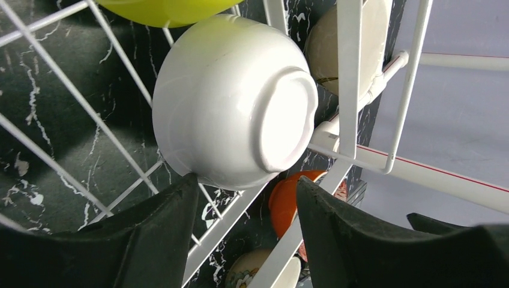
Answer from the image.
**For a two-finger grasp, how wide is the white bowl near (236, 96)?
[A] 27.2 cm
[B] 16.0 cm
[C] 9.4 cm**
[C]

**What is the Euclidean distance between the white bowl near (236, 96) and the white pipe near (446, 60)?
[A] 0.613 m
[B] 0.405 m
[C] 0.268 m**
[A]

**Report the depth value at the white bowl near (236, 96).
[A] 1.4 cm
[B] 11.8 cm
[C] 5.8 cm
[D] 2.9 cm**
[B]

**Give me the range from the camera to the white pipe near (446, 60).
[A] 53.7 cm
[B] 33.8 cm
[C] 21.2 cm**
[A]

